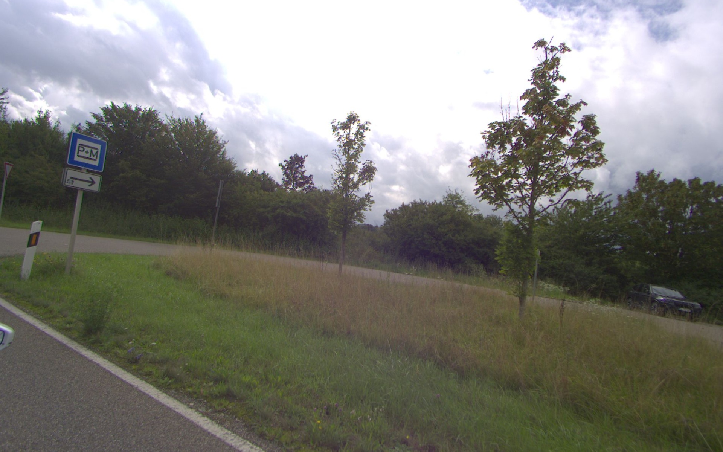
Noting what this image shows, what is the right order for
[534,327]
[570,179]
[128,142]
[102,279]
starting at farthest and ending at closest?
[128,142], [570,179], [534,327], [102,279]

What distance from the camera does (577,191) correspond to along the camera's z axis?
8460 millimetres

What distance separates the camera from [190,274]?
29.1 ft

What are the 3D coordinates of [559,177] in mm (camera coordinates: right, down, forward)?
(4095, -1168, 7765)

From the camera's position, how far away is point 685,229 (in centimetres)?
2814

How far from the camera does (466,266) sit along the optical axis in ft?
82.1

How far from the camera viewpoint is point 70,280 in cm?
668

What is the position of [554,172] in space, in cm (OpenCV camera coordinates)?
(428, -138, 834)

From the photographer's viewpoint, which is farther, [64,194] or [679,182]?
[679,182]

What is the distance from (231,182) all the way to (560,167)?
77.7 ft

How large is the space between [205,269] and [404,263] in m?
16.5

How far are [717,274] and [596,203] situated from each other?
8.90 meters

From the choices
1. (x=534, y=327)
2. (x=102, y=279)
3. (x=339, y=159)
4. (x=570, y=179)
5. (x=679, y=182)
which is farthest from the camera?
(x=679, y=182)

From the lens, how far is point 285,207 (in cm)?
2534

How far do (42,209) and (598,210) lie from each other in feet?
120

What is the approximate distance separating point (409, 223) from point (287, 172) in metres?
14.7

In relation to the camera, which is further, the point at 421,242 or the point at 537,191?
the point at 421,242

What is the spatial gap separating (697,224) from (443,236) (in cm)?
1664

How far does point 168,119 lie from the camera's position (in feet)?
81.7

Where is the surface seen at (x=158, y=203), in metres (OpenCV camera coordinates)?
(-13.64, -2.07, 24.79)

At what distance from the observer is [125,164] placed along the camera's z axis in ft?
76.5

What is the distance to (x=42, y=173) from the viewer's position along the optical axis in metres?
21.8

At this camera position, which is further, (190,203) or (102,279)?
(190,203)
